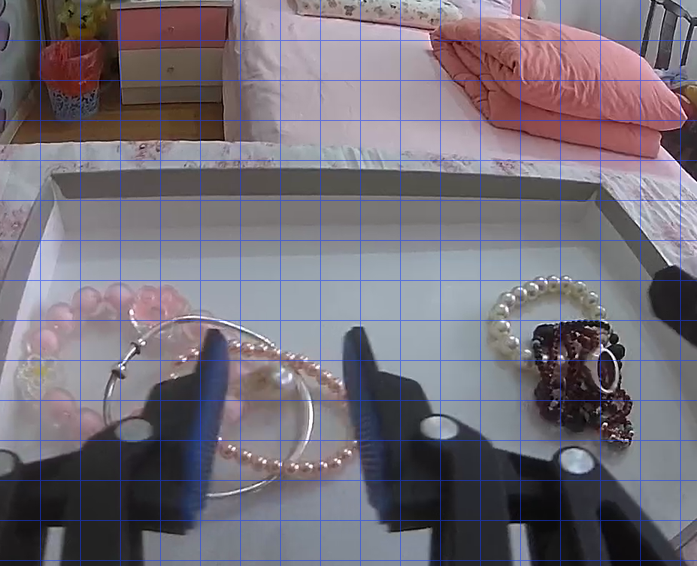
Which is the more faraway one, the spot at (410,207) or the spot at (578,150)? spot at (578,150)
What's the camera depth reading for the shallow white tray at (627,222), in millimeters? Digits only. 255
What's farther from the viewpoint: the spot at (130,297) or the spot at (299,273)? spot at (299,273)
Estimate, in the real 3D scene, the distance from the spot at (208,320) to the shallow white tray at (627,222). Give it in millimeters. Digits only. 252
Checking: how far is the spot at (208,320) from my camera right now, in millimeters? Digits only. 169
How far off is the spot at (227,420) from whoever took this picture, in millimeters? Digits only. 153
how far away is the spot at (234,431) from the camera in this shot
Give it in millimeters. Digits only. 155
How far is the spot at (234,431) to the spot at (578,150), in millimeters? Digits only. 1240
